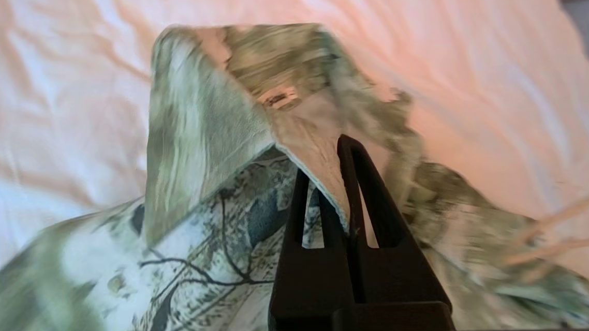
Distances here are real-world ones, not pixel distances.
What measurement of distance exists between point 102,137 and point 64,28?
10.8cm

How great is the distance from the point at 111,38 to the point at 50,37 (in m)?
0.047

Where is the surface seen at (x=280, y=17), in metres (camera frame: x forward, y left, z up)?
(0.348, 0.014, 0.153)

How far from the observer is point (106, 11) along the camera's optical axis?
1.016ft

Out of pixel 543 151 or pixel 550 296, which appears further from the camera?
pixel 543 151

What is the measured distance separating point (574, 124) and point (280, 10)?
0.382 m

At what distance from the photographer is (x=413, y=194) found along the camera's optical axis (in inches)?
11.90

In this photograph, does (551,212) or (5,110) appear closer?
(5,110)

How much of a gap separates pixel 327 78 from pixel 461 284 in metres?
0.227

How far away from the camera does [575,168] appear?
38.7cm

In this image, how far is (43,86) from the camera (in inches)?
11.01

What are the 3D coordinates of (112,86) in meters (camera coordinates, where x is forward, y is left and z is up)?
(0.290, 0.154, 0.067)

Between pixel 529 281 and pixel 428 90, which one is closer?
pixel 529 281

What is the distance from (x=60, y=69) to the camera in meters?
0.286

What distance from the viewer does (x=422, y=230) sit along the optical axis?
0.313m

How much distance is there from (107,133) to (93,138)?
11mm

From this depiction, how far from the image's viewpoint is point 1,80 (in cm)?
27.4

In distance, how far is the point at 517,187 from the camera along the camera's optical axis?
0.357 m

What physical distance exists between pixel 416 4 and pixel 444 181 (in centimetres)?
21.8

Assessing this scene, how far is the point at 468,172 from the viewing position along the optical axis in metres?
0.348

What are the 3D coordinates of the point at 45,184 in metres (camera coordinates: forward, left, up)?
(0.262, 0.190, -0.014)
